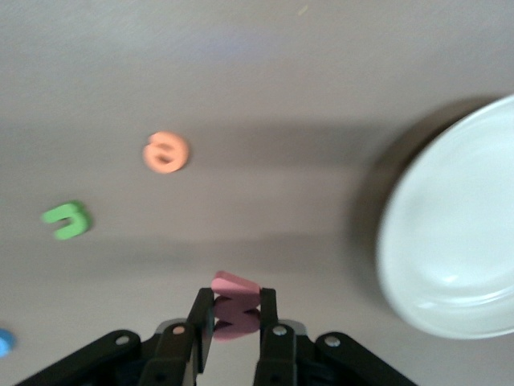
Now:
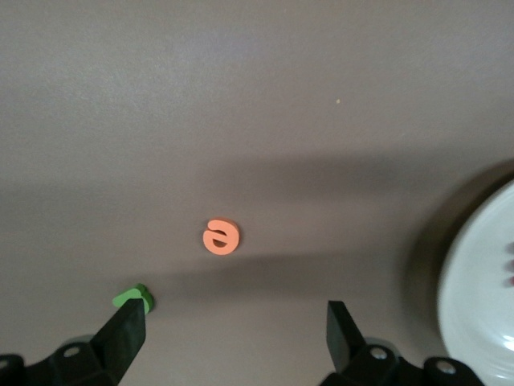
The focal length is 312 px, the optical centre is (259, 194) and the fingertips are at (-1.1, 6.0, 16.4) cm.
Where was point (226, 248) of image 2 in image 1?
[169, 166]
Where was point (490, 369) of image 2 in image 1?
[416, 302]
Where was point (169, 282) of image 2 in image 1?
[107, 199]
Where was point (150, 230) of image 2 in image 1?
[86, 139]
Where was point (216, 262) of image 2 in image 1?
[157, 180]
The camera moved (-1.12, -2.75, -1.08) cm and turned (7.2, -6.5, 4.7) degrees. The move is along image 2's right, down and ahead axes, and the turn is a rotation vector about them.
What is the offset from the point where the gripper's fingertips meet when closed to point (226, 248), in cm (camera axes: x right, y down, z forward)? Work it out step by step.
Same point in image 1: (169, 166)
Lens distortion: small
Corrected for the turn = (169, 166) rotated by (-7.2, 6.5, -4.7) degrees = (206, 211)
Parallax in y = 211 - 248 = -37 px
Pixels from centre = 211 - 194 = 17 px
Depth = (focal length * move down - pixels from centre * move ahead) / parallax = (312 * (-2.75) - 17 * (-1.08)) / (-37) = (-858 - (-18.36)) / (-37) = -839.64 / (-37) = 22.7 cm
Right of the camera = (x - centre x) * depth / focal length = (226 - 259) * 22.7 / 312 = -2.4 cm
Down from the camera = (y - centre y) * depth / focal length = (248 - 194) * 22.7 / 312 = 3.9 cm
From the fingertips = (right, down, depth) - fingertips = (-2.4, 3.9, 22.7) - (-1.1, 6.0, 16.4) = (-1.3, -2.1, 6.3) cm
Between the fingers? no
